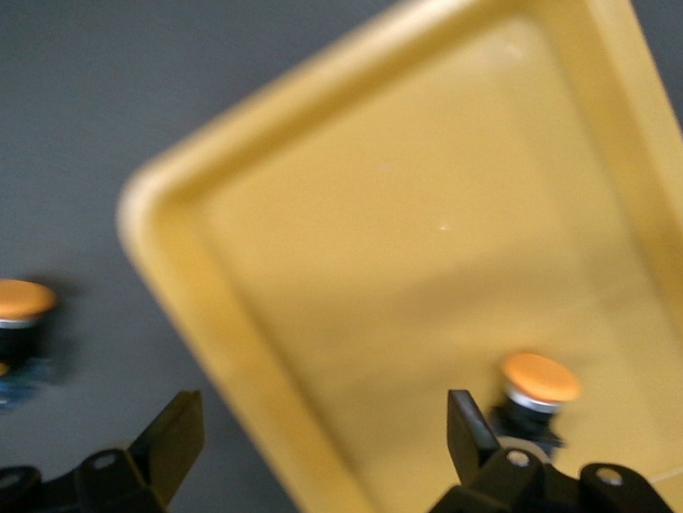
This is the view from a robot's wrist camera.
Point column 62, row 297 further away than the yellow-capped button at column 538, row 391?
a) Yes
b) No
a
For this image, determine the depth of point column 235, row 202.
a) 9.5 cm
b) 15.3 cm
c) 5.9 cm
d) 24.7 cm
d
If you measured straight from the yellow-capped button at column 538, row 391 to point column 235, row 202 with a ruler, what would you get?
a) 37.8 cm
b) 20.4 cm
b
distance camera point column 231, row 295
a) 25.0 cm
b) 38.0 cm
a
I want to know how far point column 547, row 352 is from the camera.
a) 47.3 cm
b) 13.2 cm
c) 89.4 cm
d) 25.0 cm
d
How far away does point column 424, row 134 sit from the point where this was shot?
a) 23.0 cm
b) 47.2 cm
c) 11.2 cm
a
Please report the distance between the lens and point column 352, row 190.
a) 24.0 cm
b) 221.8 cm
c) 105.7 cm
d) 50.3 cm
a
